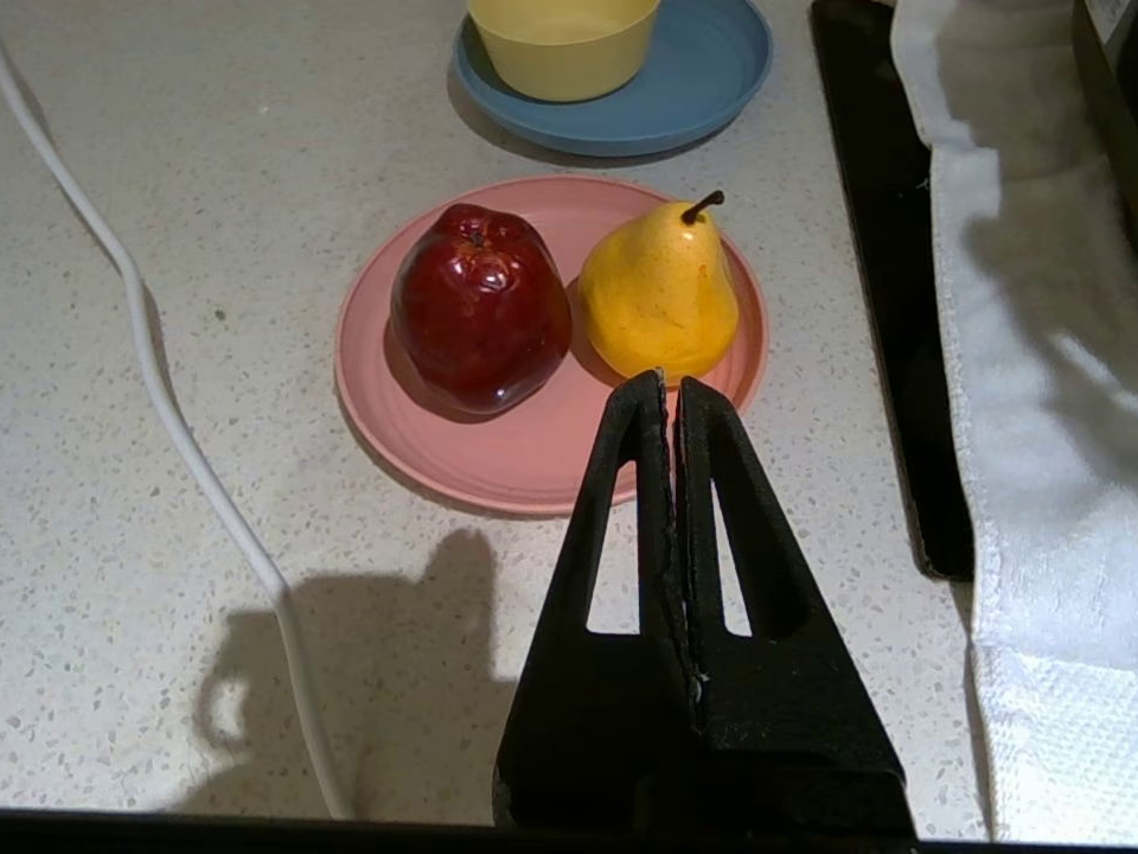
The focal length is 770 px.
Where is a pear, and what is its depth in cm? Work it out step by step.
Position in the image: (654, 280)
Edges: (582, 302), (731, 283)
Apparent size = sqrt((731 - 582)^2 + (302 - 283)^2) = 150 px
Real size ≈ 6.5 cm
Depth = focal length * real size / apparent size = 770 * 6.5 / 150 = 33.4 cm
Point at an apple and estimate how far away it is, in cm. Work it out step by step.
Position in the image: (480, 318)
Edges: (431, 226), (532, 392)
Apparent size = sqrt((532 - 431)^2 + (392 - 226)^2) = 194 px
Real size ≈ 8.1 cm
Depth = focal length * real size / apparent size = 770 * 8.1 / 194 = 32.1 cm
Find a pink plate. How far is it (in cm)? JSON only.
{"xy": [502, 464], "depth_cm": 35.0}
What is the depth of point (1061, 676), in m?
0.299
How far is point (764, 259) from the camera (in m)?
0.432
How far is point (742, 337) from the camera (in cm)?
38.3
